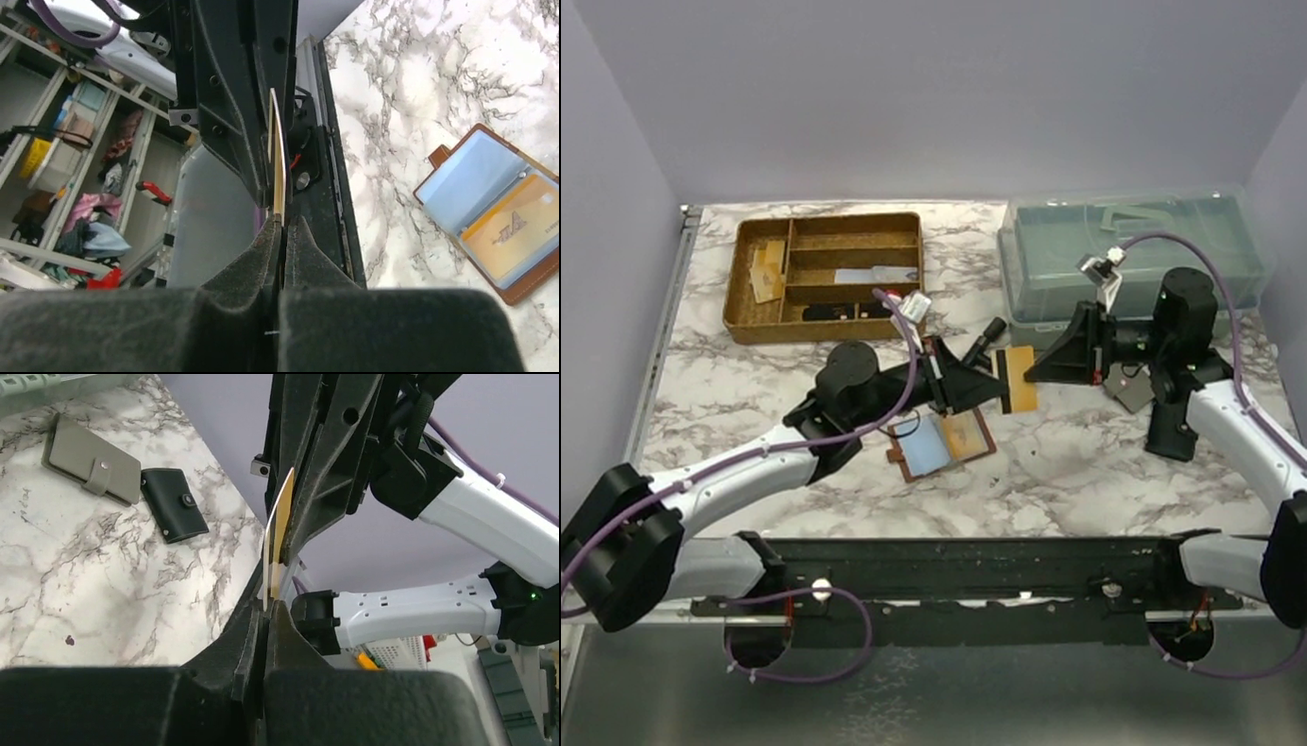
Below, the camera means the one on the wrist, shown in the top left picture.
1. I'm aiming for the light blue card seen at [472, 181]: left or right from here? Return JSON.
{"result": "right"}
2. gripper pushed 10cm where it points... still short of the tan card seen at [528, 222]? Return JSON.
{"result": false}
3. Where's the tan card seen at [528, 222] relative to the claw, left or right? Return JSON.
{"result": "right"}
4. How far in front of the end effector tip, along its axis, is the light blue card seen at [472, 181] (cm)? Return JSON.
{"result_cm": 13.9}
